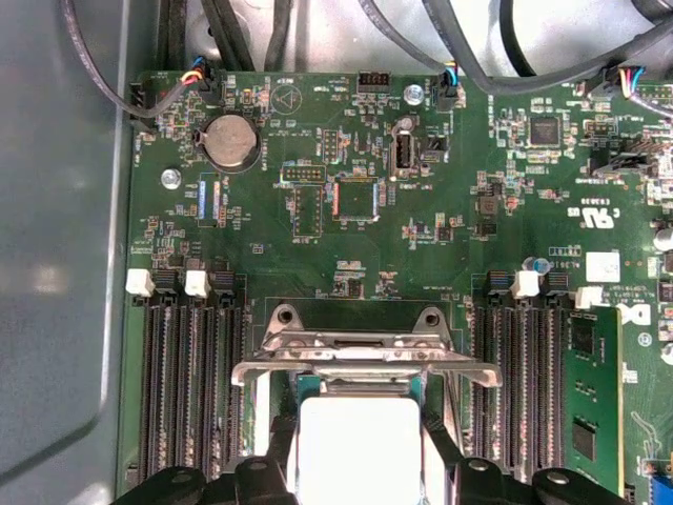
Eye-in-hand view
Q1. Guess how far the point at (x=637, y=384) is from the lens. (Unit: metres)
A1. 0.158 metres

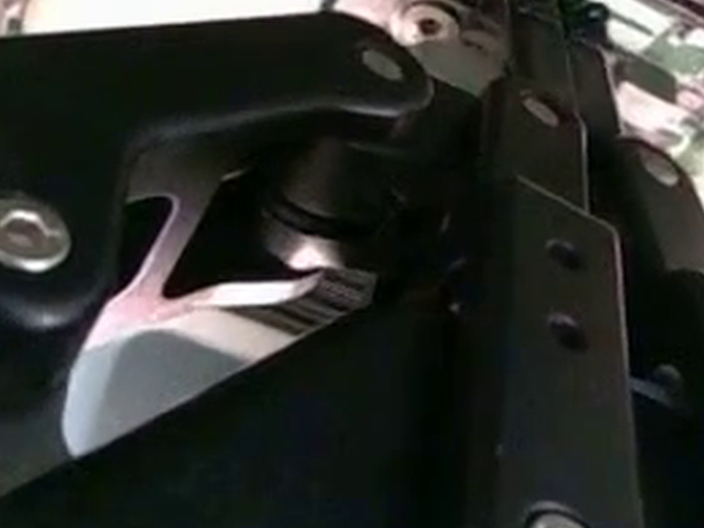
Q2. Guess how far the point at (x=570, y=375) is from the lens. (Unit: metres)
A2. 0.078 metres

